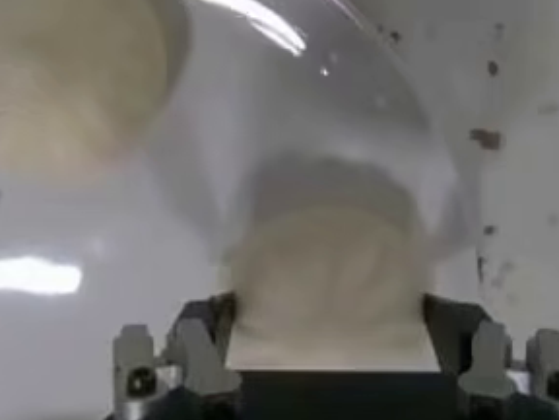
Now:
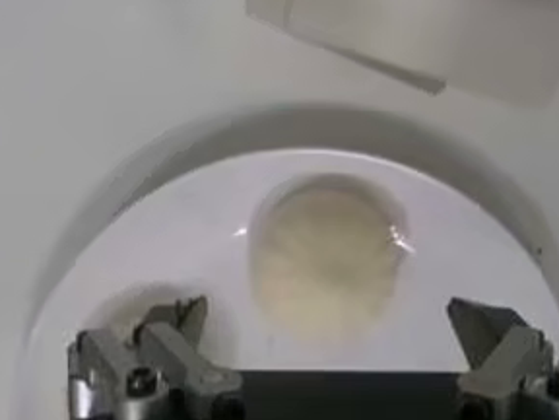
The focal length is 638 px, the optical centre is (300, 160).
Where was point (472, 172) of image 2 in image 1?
out of view
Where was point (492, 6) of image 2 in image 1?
out of view
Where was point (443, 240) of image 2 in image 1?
[242, 23]
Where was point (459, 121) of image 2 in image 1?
out of view
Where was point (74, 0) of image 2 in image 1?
out of view
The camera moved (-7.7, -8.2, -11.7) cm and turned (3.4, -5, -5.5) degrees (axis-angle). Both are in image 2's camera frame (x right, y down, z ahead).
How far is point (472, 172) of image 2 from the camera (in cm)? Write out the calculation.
In image 1: out of view, so can't triangulate
Depth ≈ 37.0 cm
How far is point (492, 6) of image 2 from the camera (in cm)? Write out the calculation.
In image 1: out of view, so can't triangulate
Depth ≈ 17.2 cm
